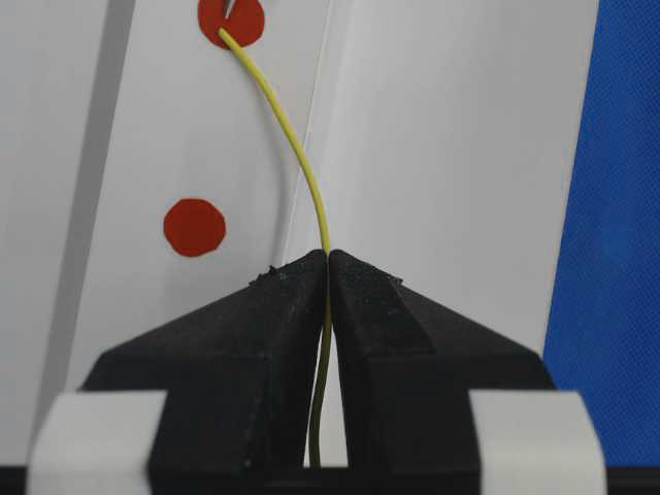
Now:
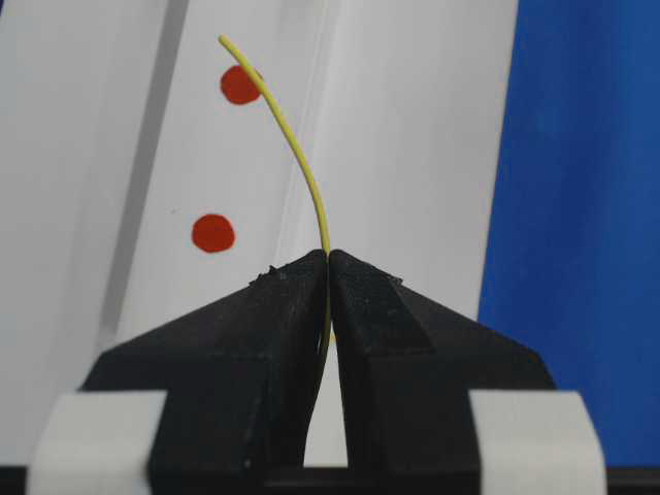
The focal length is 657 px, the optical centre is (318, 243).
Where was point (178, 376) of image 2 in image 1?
on the gripper
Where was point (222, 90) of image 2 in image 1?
[166, 234]
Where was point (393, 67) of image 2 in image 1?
[416, 166]
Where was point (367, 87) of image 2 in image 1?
[379, 196]
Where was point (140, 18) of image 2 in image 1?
[55, 99]
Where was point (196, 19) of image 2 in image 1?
[126, 125]
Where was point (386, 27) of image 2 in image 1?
[407, 106]
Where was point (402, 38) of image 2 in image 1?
[430, 123]
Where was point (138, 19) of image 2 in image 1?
[52, 101]
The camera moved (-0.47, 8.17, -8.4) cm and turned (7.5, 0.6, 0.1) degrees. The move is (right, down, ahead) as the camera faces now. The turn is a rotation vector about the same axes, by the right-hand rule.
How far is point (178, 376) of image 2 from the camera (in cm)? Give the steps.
In image 1: it moves with the camera, so can't triangulate
Depth ≈ 7.2 cm
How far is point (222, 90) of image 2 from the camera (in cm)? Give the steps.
In image 1: (166, 234)
Lens distortion: small
Corrected for the turn = (166, 234) rotated by (-7.5, -0.6, -0.1) degrees = (158, 321)
Parallax in y = 321 - 90 = 231 px
Pixels from centre = 321 - 243 = 78 px
Depth = (focal length × move down - pixels from centre × move ahead) / parallax = (657 × 8.17 - 78 × (-8.4)) / 231 = (5367.69 - (-655.2)) / 231 = 6022.89 / 231 = 26.1 cm
